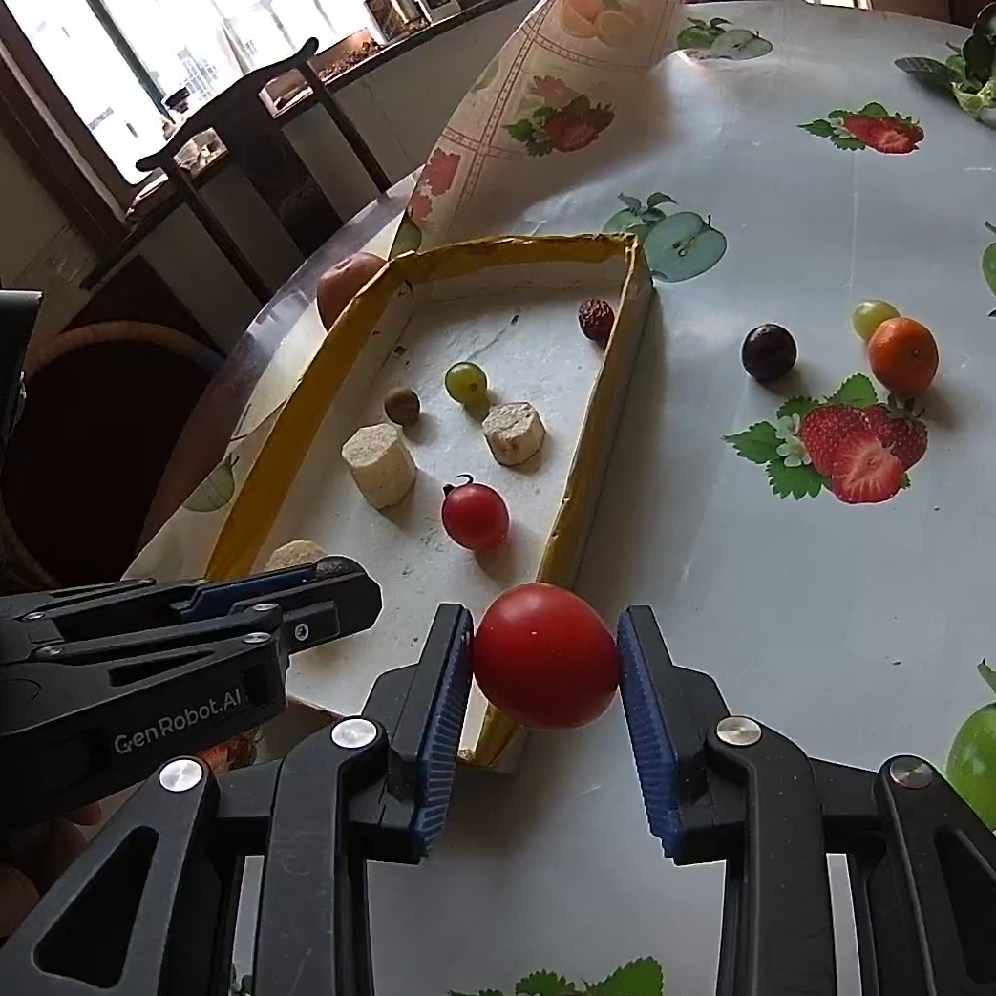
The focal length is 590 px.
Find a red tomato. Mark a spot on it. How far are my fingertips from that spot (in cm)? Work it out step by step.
Where the fingertips would meet: at (544, 633), depth ≈ 12.9 cm
Red tomato: at (544, 651), depth ≈ 11.2 cm
Forward = object depth - fingertip depth = 11.2 - 12.9 = -1.7 cm
Right of the fingertips ≈ 0.0 cm
Down from the fingertips ≈ -0.1 cm
Straight-line distance = √(forward² + right² + down²) = √((-1.7)² + 0.0² + (-0.1)²) = 1.7 cm
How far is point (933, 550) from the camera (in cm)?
19.7
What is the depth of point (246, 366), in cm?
57.9
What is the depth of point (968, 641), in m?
0.169
